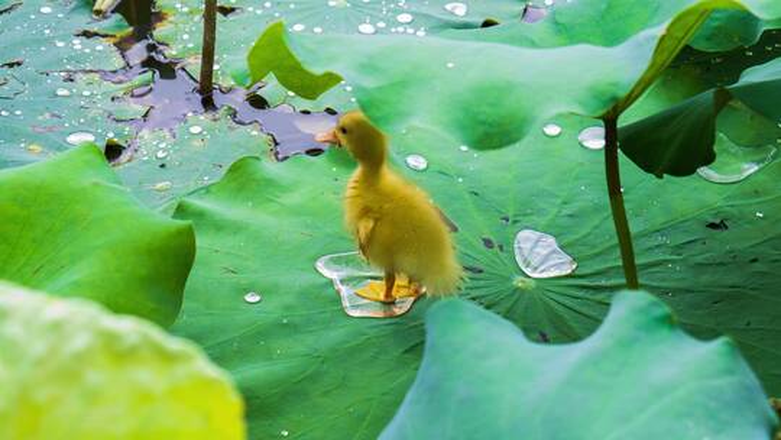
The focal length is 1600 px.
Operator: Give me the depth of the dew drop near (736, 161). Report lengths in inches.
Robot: Approximately 46.3 inches.
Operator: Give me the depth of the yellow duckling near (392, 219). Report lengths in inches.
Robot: Approximately 43.3 inches.
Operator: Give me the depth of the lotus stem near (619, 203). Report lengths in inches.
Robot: Approximately 39.7 inches.
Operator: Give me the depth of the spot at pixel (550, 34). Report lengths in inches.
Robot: Approximately 42.9 inches.
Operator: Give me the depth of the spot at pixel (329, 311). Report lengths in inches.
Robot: Approximately 43.1 inches.
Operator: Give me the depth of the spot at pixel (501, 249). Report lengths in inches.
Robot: Approximately 44.2 inches.
